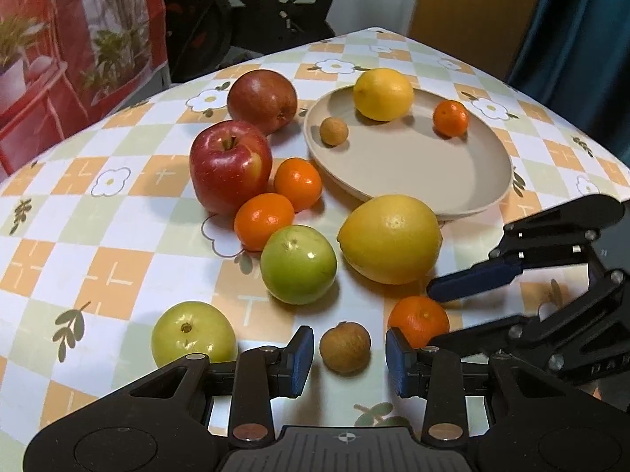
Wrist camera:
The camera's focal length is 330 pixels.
Query: Suppose a robot drags the mandarin at (450,118) a little to the right. Relative to the image, is that away from the centre or toward the centre?
Result: away from the centre
Query: Does `assert z(the mandarin at (450,118)) >= z(the small brown longan at (345,347))` pass, with z the distance along the camera's optical axis?
Result: yes
Query: If a scanner read this picture from top to bottom, which of the large lemon at (389,238) or the small brown longan at (345,347) would get scanned last?
Result: the small brown longan
Query: Which arrow key, right or left, moves a cursor on this image from the red apple at (231,165) toward the small brown longan at (345,347)?
Result: right
Query: The arm must reach the red apple at (231,165), starting from the small brown longan at (345,347); which direction across the image is that, left or right?
Result: left
Query: Reading the photo as a north-up map, which of the small brown longan at (345,347) or the exercise bike at (248,15) would you reach first when walking in from its northern edge?
Result: the exercise bike
